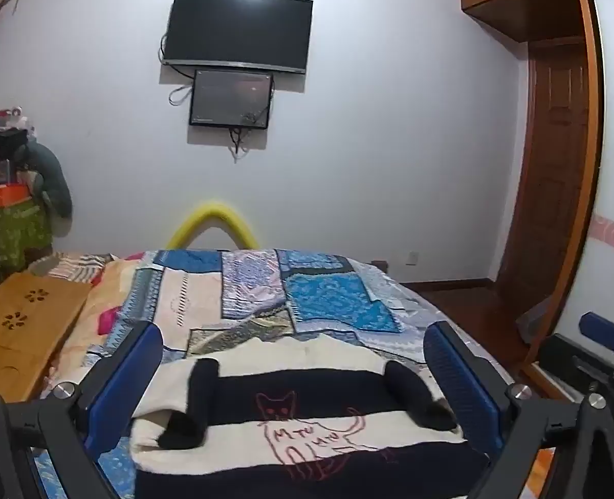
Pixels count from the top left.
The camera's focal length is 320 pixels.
Depth order question: does point (148,339) come after point (148,133) going away from the camera? (Y/N)
N
If I'm looking through this camera, how far away is point (167,30) (feet)?
3.9 feet
How far does point (100,26) sit from point (148,339) (feet)?
6.3 feet
